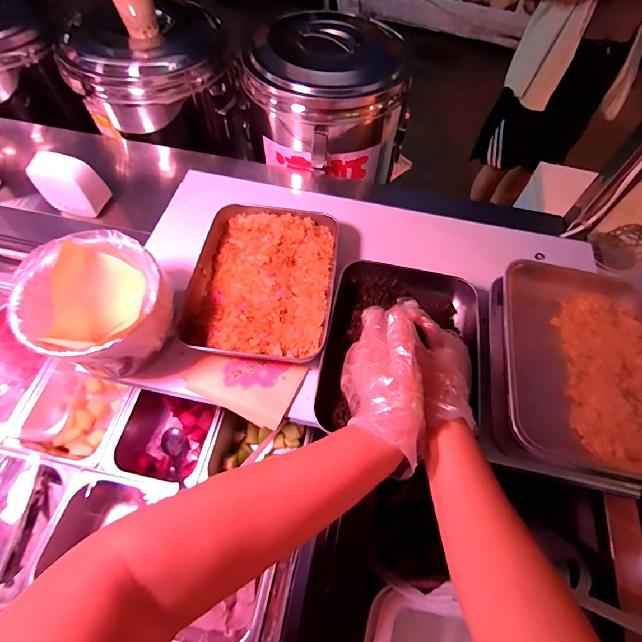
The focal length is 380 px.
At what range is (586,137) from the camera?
134.5 cm

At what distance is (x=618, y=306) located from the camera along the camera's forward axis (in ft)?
1.670

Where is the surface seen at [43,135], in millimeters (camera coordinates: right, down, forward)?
(-650, -437, 882)

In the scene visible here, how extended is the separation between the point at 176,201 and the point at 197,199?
3.6 cm

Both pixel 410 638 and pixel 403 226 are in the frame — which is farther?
pixel 403 226

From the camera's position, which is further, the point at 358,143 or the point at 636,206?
the point at 636,206

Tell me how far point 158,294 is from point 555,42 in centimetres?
137.3

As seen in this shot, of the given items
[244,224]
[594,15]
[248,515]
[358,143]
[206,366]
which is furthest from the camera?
[594,15]

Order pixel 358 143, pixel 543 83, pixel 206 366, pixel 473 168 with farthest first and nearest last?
pixel 473 168, pixel 543 83, pixel 358 143, pixel 206 366

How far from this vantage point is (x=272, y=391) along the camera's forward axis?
1.640 feet

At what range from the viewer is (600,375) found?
457 mm

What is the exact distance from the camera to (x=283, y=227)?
59.7cm

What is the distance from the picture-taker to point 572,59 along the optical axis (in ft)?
3.617

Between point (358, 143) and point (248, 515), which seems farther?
point (358, 143)

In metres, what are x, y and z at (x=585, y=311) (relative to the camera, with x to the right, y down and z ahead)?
(0.359, -0.013, 0.505)

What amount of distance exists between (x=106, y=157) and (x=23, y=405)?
53.7 centimetres

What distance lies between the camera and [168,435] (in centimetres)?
70.2

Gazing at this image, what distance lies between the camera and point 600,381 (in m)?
0.453

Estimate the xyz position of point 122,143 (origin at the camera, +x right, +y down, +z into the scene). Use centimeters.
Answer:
(-41.0, -37.0, 77.7)

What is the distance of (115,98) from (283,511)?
0.811m

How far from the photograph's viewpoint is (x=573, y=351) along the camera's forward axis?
0.481 meters

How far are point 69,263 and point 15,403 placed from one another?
1.260 ft

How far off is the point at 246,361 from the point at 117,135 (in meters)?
0.593
